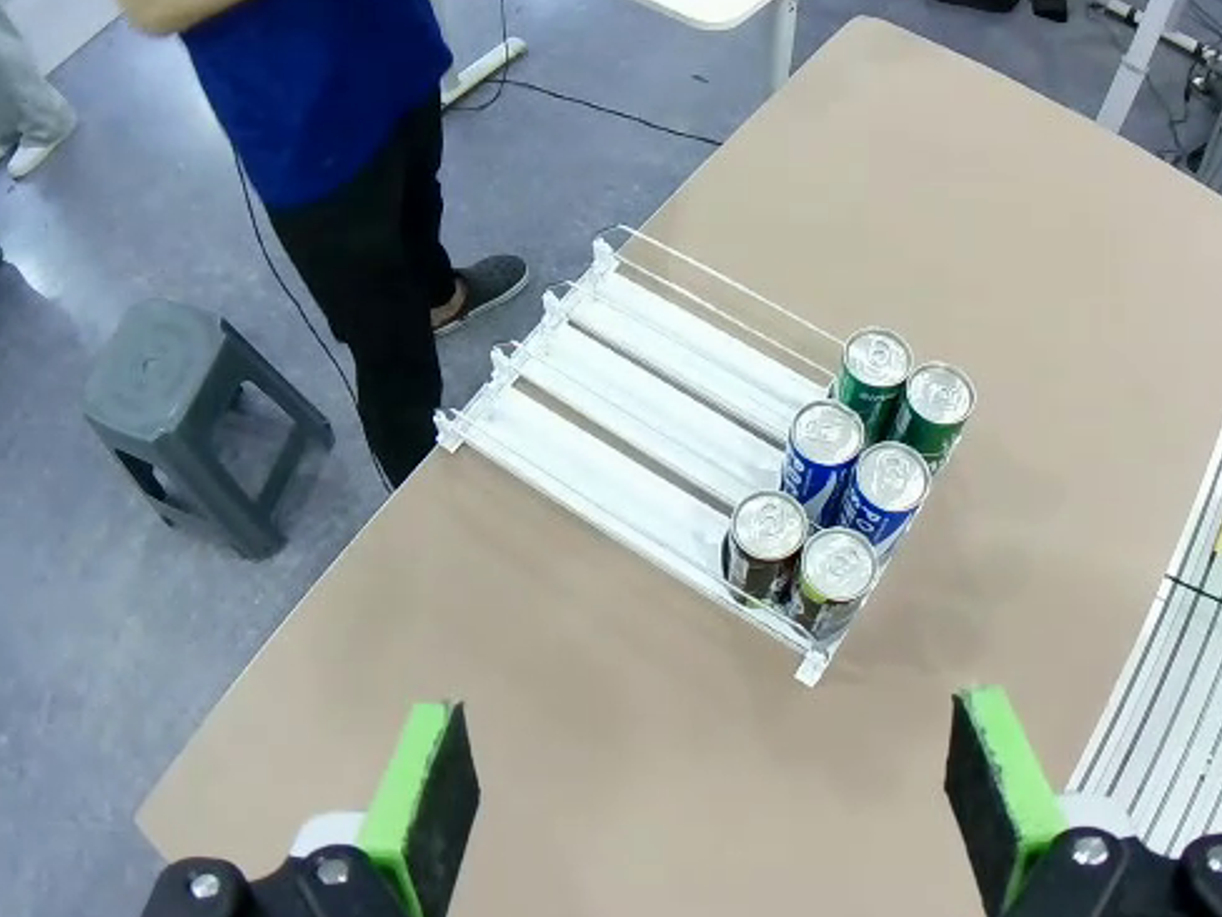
Q1. What's the grasp width for the dark slim metal can at pixel 767,534? Tell me briefly.
A1. I'd say 2.0 inches.

Q2. How far from the camera would you say the dark slim metal can at pixel 767,534 is? Tell me briefly.
A2. Roughly 23.8 inches from the viewpoint.

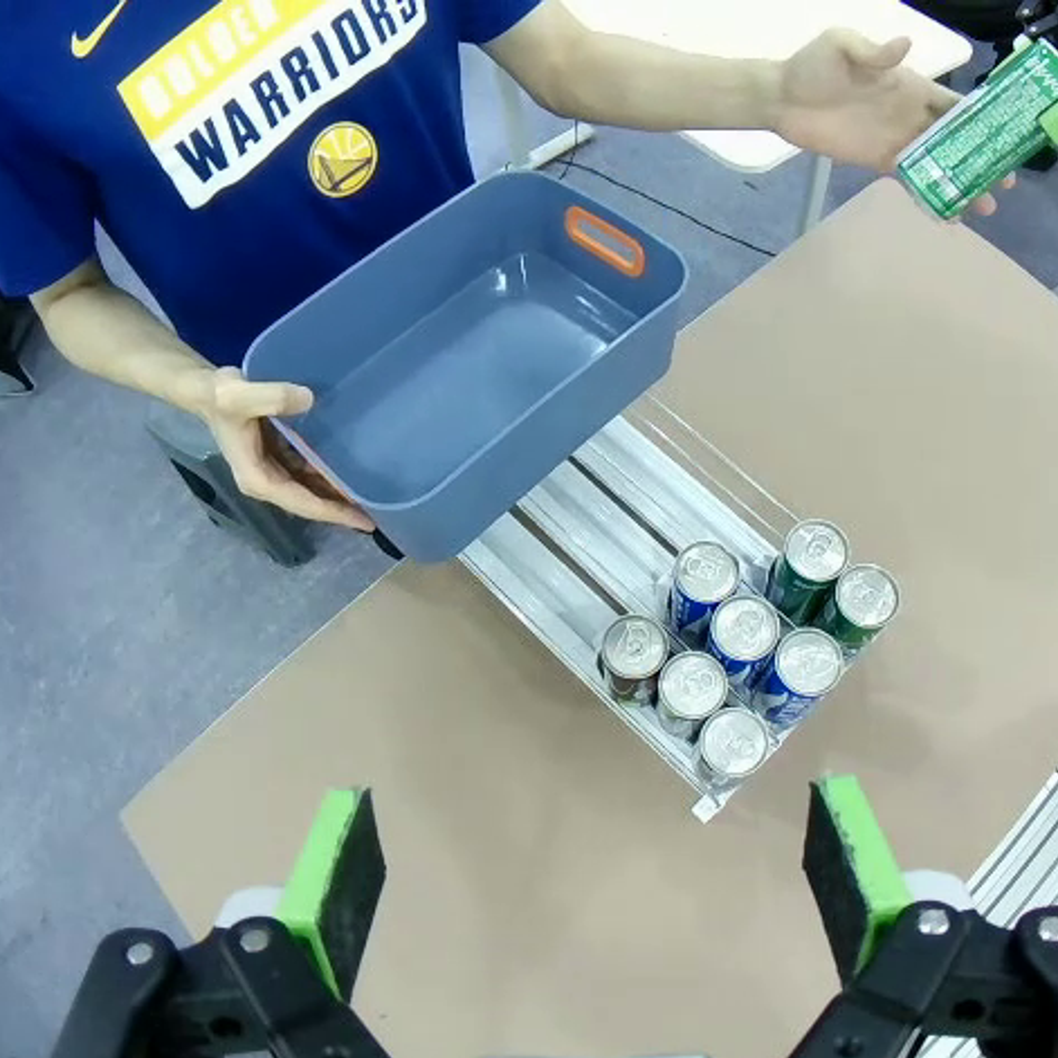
Q3. How far from the camera would you say the blue-grey bin is? Tell me briefly.
A3. Roughly 25.7 inches from the viewpoint.

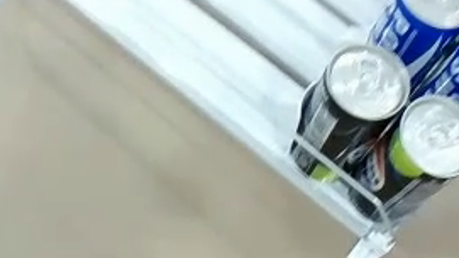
Q4. How far from the camera would you say the dark can at pixel 363,90 is? Tell me briefly.
A4. Roughly 14.0 inches from the viewpoint.

